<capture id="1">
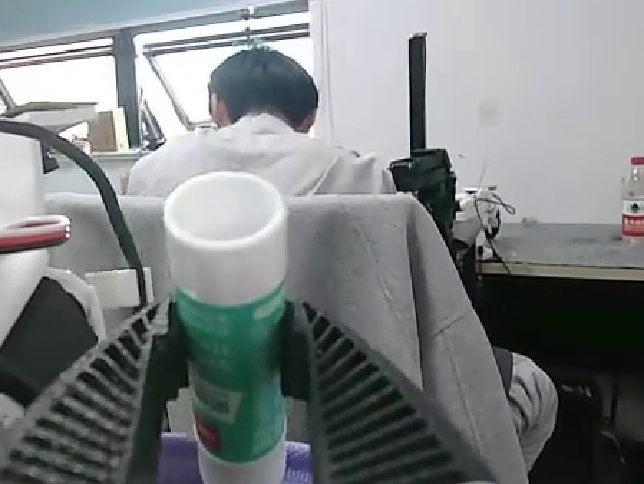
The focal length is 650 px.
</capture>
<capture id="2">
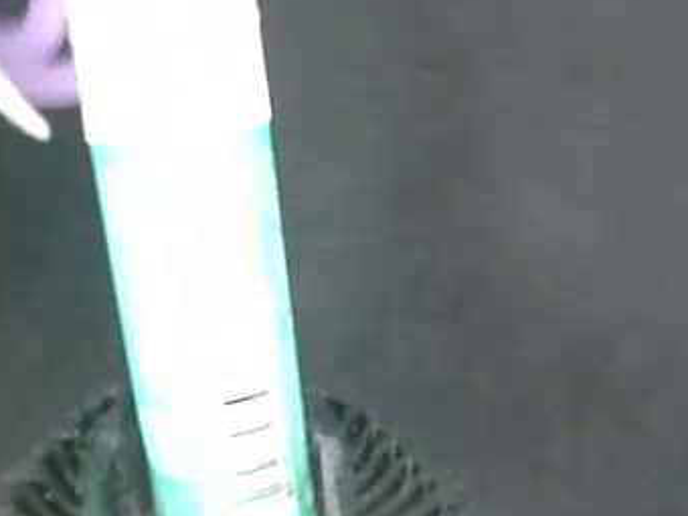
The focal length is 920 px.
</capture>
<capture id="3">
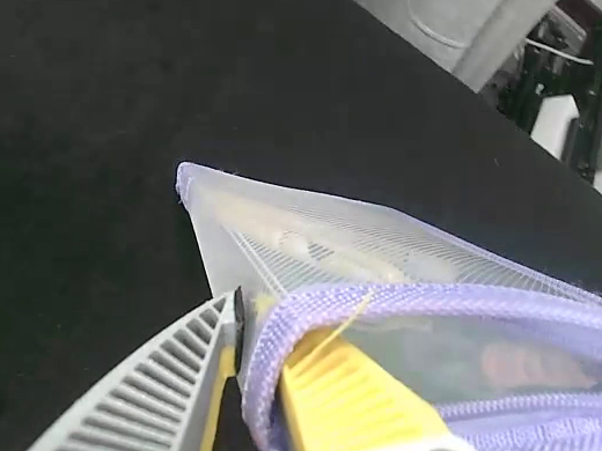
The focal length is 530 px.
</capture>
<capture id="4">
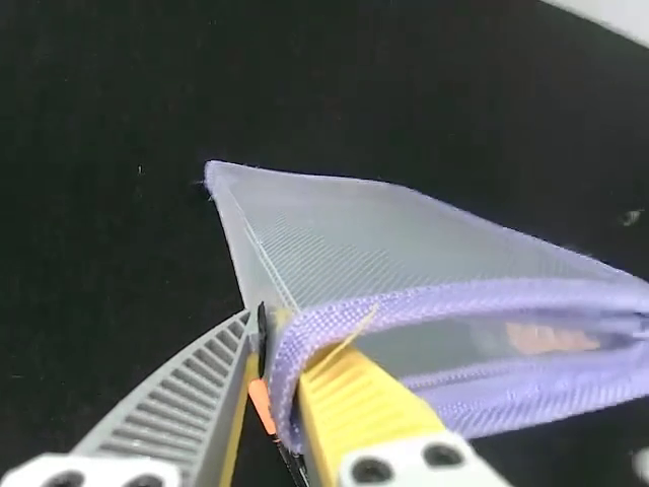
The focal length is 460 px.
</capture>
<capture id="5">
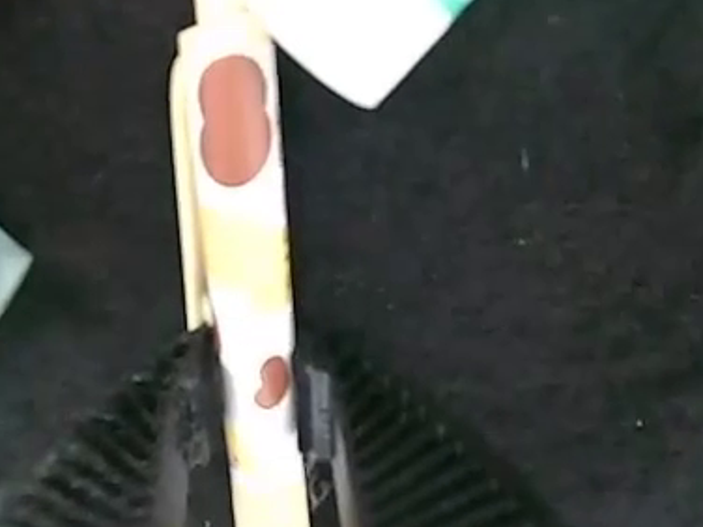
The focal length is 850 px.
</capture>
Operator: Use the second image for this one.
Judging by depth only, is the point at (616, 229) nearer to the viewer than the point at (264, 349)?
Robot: nope
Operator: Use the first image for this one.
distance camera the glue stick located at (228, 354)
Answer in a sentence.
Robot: The glue stick located at (228, 354) lies at roughly 12.2 centimetres from the camera.
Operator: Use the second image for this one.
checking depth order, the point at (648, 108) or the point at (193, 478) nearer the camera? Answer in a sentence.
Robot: Between the point at (648, 108) and the point at (193, 478), the one that comes first in depth is the point at (193, 478).
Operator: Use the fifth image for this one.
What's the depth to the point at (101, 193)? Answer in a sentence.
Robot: By my estimate, the point at (101, 193) is 11.0 centimetres from the camera.
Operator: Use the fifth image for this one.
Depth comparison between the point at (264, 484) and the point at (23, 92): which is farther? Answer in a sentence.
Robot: As for the point at (264, 484) and the point at (23, 92), the farther away is the point at (264, 484).
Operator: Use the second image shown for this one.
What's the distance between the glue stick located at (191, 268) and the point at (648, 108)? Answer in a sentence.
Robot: Going straight from the glue stick located at (191, 268) to the point at (648, 108) covers 11.8 centimetres.
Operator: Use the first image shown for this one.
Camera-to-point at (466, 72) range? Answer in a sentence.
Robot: The point at (466, 72) is at a depth of 176.4 centimetres.
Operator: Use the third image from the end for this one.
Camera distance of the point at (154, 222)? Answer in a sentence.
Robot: Relative to the camera, the point at (154, 222) sits at a depth of 28.3 centimetres.
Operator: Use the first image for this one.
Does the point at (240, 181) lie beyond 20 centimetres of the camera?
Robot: nope
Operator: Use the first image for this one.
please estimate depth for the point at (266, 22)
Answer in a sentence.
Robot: From the lens, the point at (266, 22) is about 197.6 centimetres away.
